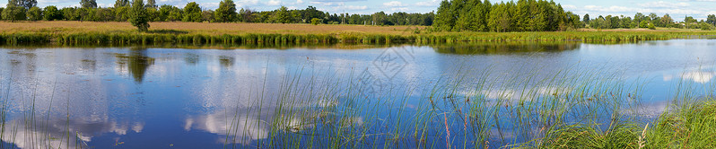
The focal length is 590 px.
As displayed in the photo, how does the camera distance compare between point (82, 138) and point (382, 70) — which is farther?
point (382, 70)

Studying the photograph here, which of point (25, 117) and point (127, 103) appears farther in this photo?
point (127, 103)

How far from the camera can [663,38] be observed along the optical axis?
1934 inches

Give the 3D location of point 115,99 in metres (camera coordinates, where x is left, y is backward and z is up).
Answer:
(3.88, -9.64, -0.40)

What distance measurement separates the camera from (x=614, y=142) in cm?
489

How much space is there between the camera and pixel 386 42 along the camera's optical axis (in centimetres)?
3621

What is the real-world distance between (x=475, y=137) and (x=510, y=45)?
2786 centimetres

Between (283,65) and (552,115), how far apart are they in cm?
1080

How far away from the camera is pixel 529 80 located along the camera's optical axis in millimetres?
11428

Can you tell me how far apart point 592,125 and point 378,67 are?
10.1m

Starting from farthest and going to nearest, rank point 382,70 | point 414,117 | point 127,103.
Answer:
point 382,70, point 127,103, point 414,117

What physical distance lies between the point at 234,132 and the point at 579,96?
17.2ft

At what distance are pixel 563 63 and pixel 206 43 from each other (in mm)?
21992

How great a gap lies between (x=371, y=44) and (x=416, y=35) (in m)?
6.69

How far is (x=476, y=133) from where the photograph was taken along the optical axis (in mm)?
6488

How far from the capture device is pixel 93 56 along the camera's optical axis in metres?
20.2

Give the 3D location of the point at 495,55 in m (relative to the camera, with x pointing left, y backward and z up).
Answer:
(-5.13, -21.80, 0.72)

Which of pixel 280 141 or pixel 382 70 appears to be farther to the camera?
pixel 382 70

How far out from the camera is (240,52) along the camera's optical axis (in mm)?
24042

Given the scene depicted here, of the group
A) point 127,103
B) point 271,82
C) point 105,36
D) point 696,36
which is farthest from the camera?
point 696,36

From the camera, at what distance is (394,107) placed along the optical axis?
27.8 feet

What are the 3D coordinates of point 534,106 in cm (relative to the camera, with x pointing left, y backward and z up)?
(-248, -822, -45)

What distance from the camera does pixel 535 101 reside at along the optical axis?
864cm
